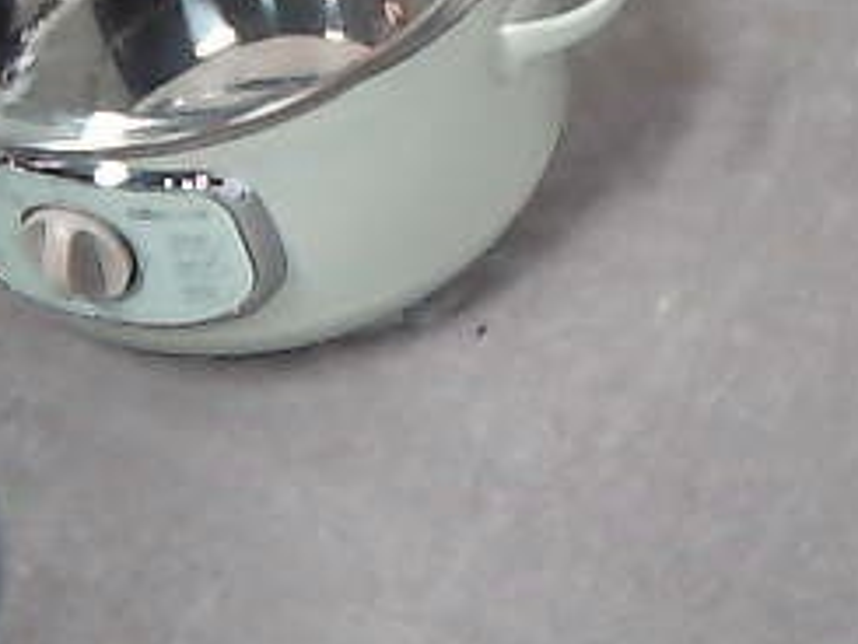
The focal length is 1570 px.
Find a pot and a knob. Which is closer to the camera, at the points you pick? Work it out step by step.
Pot: pixel (194, 22), depth ~ 64.4 cm
Knob: pixel (78, 253), depth ~ 50.2 cm
Depths: 50.2 < 64.4
Closer: knob
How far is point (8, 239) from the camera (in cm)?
51.8
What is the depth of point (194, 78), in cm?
64.5
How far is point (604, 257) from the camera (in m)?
0.60
